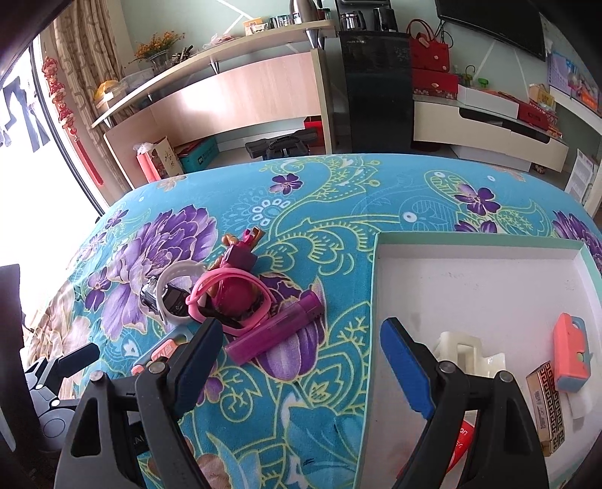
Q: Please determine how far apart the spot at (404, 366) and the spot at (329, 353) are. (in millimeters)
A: Approximately 79mm.
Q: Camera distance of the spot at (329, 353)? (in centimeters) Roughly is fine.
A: Approximately 15cm.
